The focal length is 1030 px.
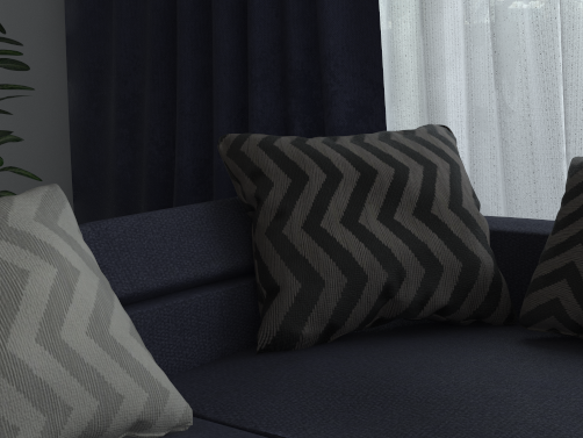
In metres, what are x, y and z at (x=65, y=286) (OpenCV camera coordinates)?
(-0.35, 0.10, 1.61)

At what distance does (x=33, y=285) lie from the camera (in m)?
1.56

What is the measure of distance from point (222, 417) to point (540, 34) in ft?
5.33

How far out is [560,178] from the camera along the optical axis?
115 inches

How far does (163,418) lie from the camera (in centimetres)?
165

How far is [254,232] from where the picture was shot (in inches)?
86.4

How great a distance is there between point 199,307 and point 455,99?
138 centimetres

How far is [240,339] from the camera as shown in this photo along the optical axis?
2.17 meters

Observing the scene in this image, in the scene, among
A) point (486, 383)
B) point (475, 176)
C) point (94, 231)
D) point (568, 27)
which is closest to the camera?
point (486, 383)

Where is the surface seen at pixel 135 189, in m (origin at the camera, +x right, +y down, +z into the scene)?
(-0.62, -0.12, 4.08)

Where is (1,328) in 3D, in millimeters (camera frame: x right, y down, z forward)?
(-411, 152, 1494)

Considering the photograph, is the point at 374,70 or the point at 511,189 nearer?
the point at 511,189

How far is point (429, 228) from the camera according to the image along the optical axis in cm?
220

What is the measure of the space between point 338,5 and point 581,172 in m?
1.34

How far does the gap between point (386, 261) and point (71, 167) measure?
8.08ft

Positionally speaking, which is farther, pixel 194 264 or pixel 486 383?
pixel 194 264

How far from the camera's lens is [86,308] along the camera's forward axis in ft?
5.32

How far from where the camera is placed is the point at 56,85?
166 inches

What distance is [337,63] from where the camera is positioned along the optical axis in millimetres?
3298

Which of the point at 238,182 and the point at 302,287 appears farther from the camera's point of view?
the point at 238,182

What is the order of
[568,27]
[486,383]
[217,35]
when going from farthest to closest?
[217,35]
[568,27]
[486,383]

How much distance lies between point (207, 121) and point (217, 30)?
1.22ft

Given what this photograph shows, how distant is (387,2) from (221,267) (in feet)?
4.60
